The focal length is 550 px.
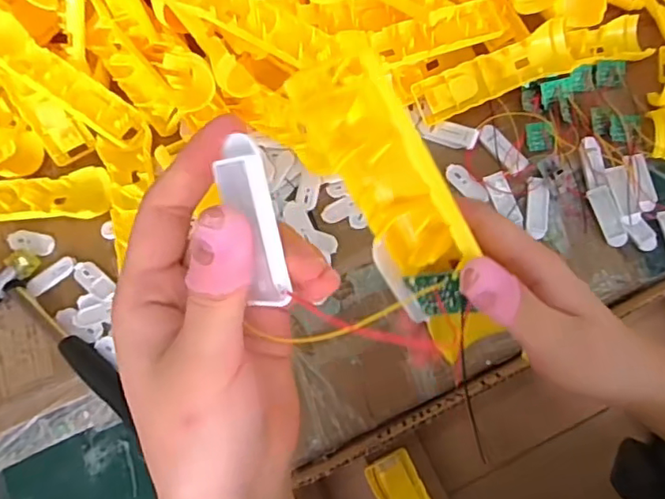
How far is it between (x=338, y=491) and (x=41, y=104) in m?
0.475

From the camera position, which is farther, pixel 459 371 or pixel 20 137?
pixel 20 137

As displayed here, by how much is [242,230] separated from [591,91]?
47.1 cm

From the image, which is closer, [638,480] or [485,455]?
[638,480]

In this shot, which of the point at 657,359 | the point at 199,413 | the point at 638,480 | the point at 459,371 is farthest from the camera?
the point at 459,371

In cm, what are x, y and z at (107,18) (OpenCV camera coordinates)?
(-22.4, -23.8, 60.6)

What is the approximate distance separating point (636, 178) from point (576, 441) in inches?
10.26

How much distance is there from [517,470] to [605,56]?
16.77 inches

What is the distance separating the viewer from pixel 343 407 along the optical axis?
475 mm

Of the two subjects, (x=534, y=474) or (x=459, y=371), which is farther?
(x=534, y=474)

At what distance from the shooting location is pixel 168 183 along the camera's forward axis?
0.213 meters

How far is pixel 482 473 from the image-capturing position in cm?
51.8

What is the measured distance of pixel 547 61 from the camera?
50.7 cm

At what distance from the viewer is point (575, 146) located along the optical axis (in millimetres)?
503

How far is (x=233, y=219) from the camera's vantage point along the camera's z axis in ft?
0.597

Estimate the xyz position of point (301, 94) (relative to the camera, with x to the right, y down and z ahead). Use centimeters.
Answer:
(-1.1, -6.2, 22.4)

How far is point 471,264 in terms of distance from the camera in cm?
21.5

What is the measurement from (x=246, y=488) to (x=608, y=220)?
41.4cm

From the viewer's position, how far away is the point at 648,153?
500 mm

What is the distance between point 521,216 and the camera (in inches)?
19.47

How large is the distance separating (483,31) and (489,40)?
0.026 metres

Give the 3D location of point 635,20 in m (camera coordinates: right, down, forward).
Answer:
(0.323, -0.244, 0.532)

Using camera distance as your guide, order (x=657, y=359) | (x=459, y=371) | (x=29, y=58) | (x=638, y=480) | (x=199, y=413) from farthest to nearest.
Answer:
1. (x=29, y=58)
2. (x=459, y=371)
3. (x=638, y=480)
4. (x=657, y=359)
5. (x=199, y=413)
